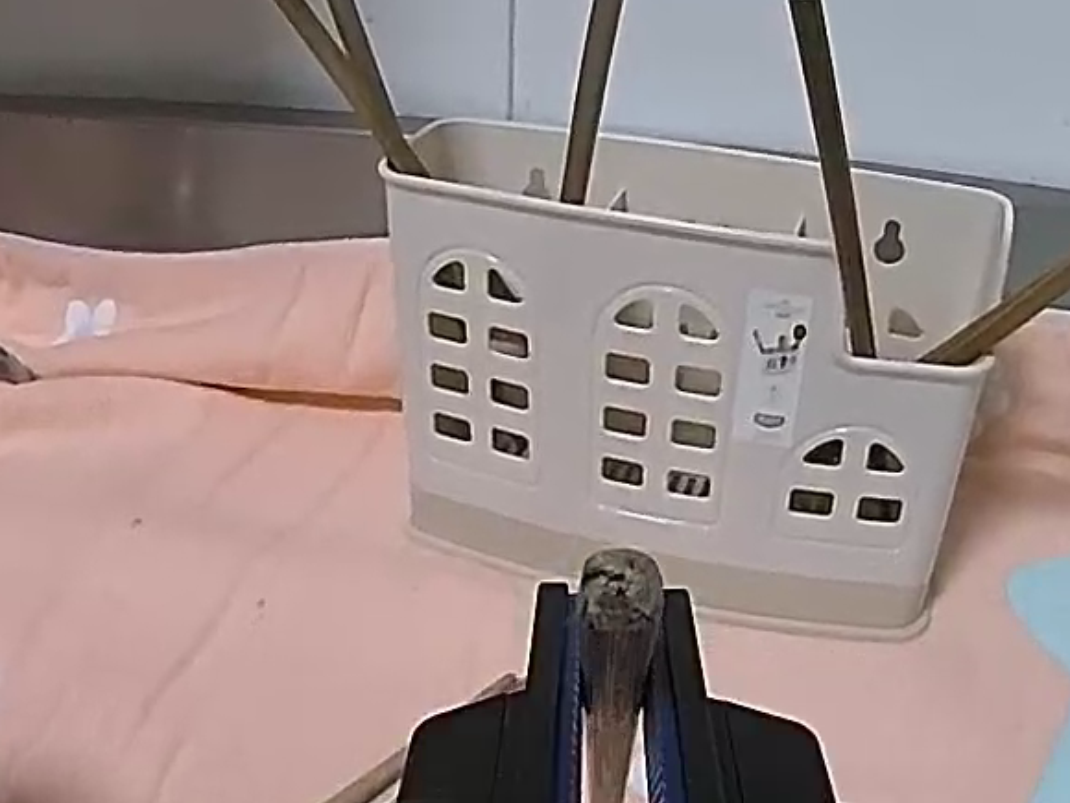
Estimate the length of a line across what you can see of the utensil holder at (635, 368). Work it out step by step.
Physical size ≈ 18.7 cm
Edge pixels: (399, 329), (974, 420)
Apparent size = sqrt((974 - 399)^2 + (420 - 329)^2) = 582 px
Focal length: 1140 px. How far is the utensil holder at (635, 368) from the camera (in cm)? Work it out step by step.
Distance from the camera = focal length * physical size / apparent size = 1140 * 18.7 / 582 = 36.6 cm
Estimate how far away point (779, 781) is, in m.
0.090
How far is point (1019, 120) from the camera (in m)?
0.432
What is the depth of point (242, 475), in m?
0.438
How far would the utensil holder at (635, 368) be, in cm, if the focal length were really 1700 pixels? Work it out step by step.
Distance from the camera = focal length * physical size / apparent size = 1700 * 18.7 / 582 = 54.6 cm
